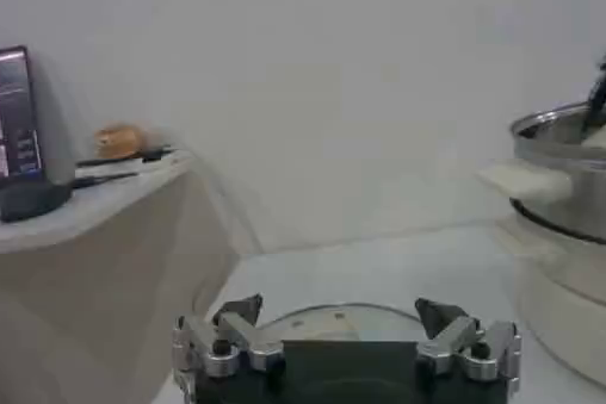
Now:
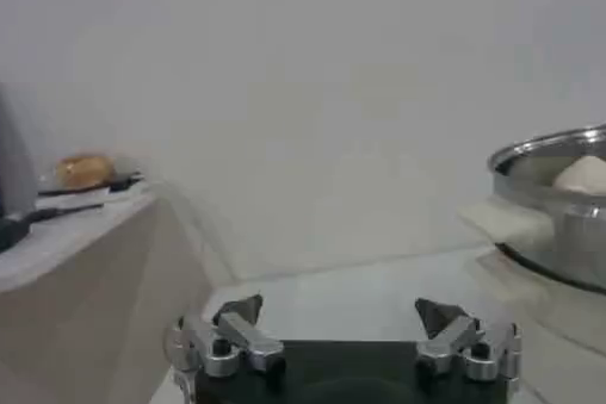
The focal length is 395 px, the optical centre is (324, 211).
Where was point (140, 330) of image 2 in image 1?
[170, 296]
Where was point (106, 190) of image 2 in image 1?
[140, 160]
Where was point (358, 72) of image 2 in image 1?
[383, 44]
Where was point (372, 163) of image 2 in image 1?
[396, 137]
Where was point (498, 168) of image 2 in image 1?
[520, 133]
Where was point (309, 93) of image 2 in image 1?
[334, 66]
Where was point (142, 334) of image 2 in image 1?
[172, 300]
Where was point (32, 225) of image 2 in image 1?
[74, 191]
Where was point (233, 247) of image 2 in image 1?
[258, 218]
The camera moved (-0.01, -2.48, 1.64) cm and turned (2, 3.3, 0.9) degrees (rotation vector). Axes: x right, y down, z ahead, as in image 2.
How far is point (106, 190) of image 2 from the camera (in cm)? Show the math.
Same point in image 1: (140, 160)
Lens distortion: small
Corrected for the turn = (140, 160) rotated by (-2, -3.3, -0.9) degrees = (112, 176)
Parallax in y = 176 - 190 = -14 px
Pixels from centre = 176 - 211 = -35 px
Depth = (focal length · move down - pixels from centre · move ahead) / parallax = (395 · (-2.48) - (-35) · 1.64) / (-14) = (-979.6 - (-57.4)) / (-14) = -922.2 / (-14) = 65.9 cm
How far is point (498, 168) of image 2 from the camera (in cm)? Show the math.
Same point in image 1: (520, 133)
Lens distortion: small
Corrected for the turn = (520, 133) rotated by (-2, -3.3, -0.9) degrees = (490, 146)
Parallax in y = 146 - 168 = -22 px
Pixels from centre = 146 - 211 = -65 px
Depth = (focal length · move down - pixels from centre · move ahead) / parallax = (395 · (-2.48) - (-65) · 1.64) / (-22) = (-979.6 - (-106.6)) / (-22) = -873 / (-22) = 39.7 cm
